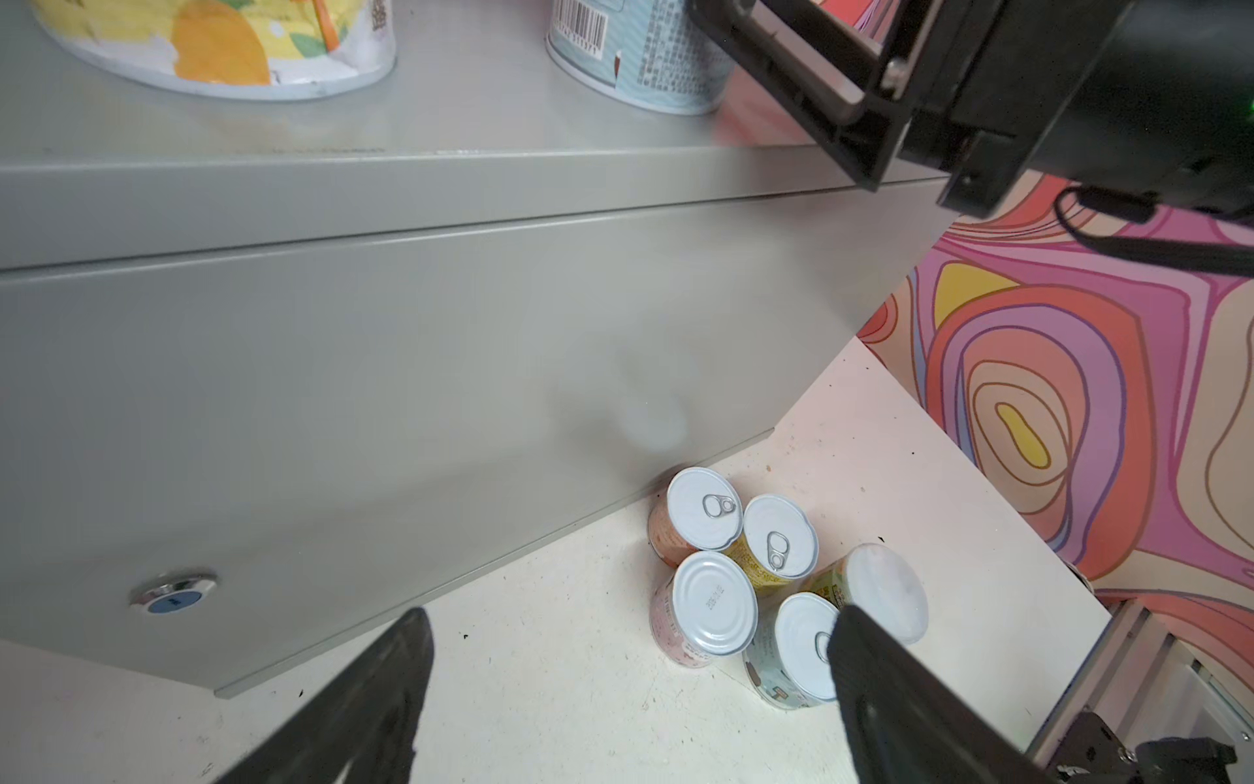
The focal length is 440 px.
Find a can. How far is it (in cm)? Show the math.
Pixel: (703, 611)
Edges: (667, 655), (743, 573)
Span in the image = sqrt((743 - 667)**2 + (655 - 573)**2) = 112 px
Real span ~ 8.9 cm
Distance from the camera = focal length * real span / span in the image = 440 * 8.9 / 112 = 35.0 cm
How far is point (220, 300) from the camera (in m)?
0.11
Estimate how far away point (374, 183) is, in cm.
10.6
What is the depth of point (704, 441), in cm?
43.0
